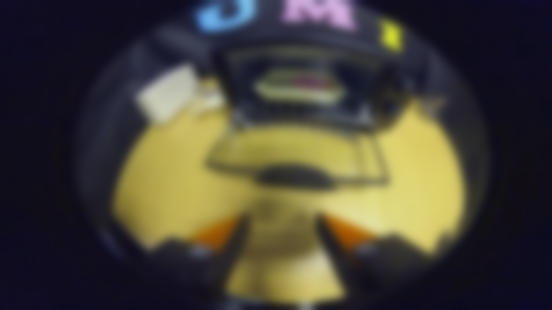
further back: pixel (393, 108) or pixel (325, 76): pixel (325, 76)
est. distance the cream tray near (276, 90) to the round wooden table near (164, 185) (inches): 12.2
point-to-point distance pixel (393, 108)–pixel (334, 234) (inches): 9.4
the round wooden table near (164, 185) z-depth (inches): 8.6
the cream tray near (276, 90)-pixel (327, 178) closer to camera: pixel (327, 178)
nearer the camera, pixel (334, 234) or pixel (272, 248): pixel (334, 234)
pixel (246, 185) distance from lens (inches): 8.4
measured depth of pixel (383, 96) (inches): 6.3
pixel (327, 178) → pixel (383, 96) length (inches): 7.2
